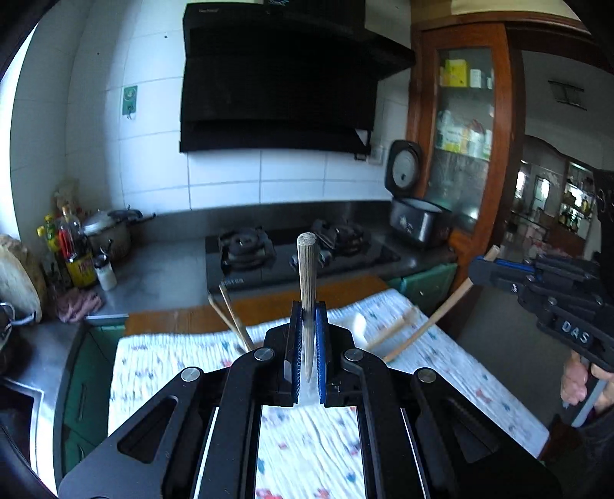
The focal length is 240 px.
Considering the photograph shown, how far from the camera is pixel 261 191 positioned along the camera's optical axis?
1067mm

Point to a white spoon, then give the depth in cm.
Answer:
(358, 326), 37.8 cm

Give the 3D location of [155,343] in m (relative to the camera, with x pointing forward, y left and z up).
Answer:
(0.424, 0.354, -0.217)

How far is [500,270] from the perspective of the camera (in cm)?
12.3

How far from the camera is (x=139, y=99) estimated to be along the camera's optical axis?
0.644 meters

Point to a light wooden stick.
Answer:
(430, 323)

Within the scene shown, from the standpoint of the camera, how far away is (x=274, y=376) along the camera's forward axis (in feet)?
0.241

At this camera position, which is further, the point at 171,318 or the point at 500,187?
the point at 500,187

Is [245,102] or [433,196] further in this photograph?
[433,196]

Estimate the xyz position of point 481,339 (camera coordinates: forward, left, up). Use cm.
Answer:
(128.3, -123.9, -65.7)

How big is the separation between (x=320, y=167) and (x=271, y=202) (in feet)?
0.971

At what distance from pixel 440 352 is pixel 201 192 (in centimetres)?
105.3

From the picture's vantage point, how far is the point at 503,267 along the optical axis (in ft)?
0.398

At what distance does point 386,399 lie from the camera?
0.056 m

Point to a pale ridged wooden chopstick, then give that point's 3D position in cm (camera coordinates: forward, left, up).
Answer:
(307,277), at (10.5, 0.1, -1.3)

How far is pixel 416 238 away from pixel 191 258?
970 millimetres

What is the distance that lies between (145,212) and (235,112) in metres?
0.586

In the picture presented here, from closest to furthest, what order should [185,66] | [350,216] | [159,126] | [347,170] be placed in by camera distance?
[185,66] → [159,126] → [347,170] → [350,216]

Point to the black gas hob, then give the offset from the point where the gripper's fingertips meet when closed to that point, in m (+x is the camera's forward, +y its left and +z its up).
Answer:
(281, 256), offset (0.753, 0.105, 0.005)

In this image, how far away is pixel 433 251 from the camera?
103.5 cm

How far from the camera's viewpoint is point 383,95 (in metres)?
1.065
